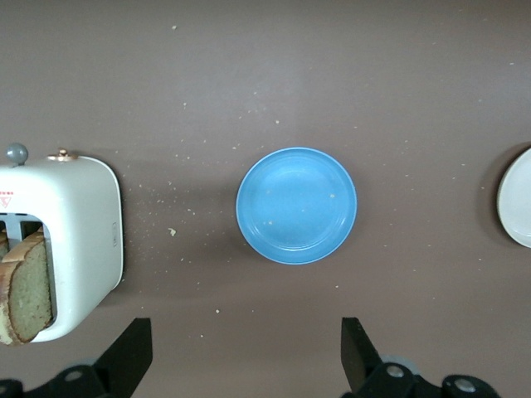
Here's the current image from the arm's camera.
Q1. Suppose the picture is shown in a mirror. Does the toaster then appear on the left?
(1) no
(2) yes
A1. (1)

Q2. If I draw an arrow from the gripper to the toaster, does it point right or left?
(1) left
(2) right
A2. (1)

